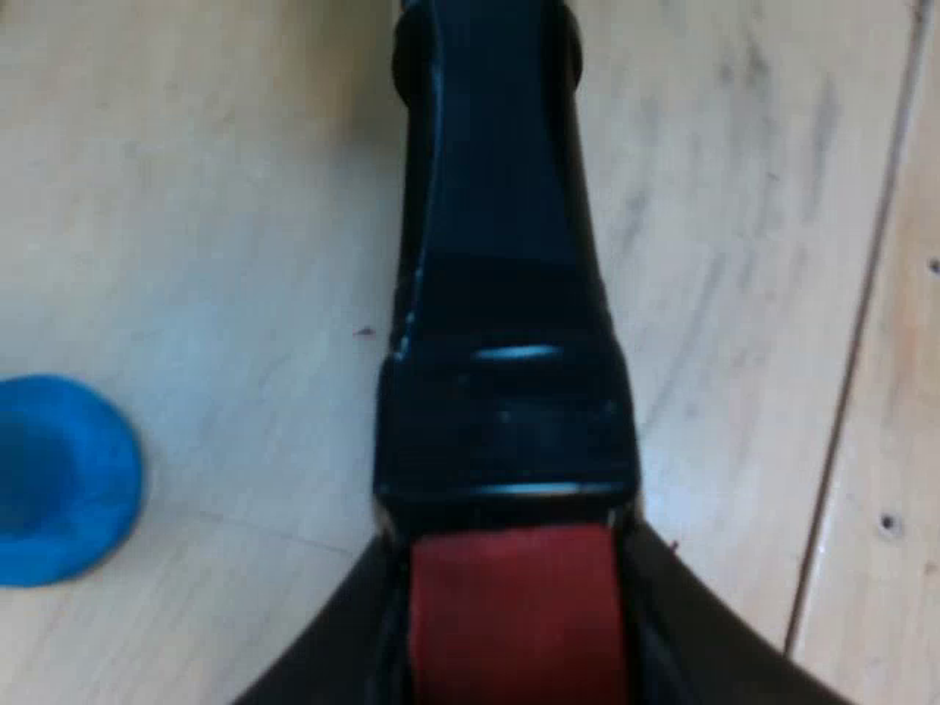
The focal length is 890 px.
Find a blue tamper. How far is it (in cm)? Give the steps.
Position in the image: (59, 478)
Edge pixels: (72, 381), (72, 577)
Size in pixels = 577 - 381 = 196 px
Actual size ≈ 4.6 cm
Distance = focal length × actual size / size in pixels = 890 × 4.6 / 196 = 20.9 cm
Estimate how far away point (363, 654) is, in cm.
8.2
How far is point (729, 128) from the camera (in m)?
0.250
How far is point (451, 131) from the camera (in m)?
0.104
